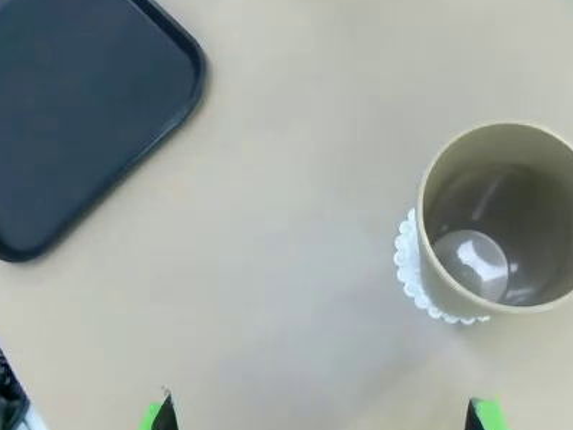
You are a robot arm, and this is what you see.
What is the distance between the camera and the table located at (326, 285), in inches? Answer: around 14.7 in
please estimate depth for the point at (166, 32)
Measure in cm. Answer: around 45.4 cm
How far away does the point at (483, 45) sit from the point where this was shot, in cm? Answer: around 39.9 cm
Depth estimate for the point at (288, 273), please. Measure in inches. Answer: around 15.0 in
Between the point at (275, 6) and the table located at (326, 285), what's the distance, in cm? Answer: around 25.3 cm
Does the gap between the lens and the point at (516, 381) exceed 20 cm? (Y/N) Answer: Y
